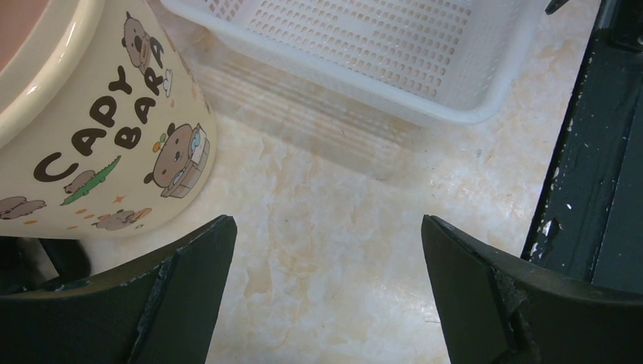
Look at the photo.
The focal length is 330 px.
Q1. Is the white basket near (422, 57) right of the gripper or left of it? Tell me briefly.
A1. The white basket? right.

Q2. Say whether the container near (108, 125) is left of the gripper.
A2. yes

Q3. How far must the jaws travel forward to reach the level of the container near (108, 125)? Tell me briefly.
A3. Looks like 68 mm.

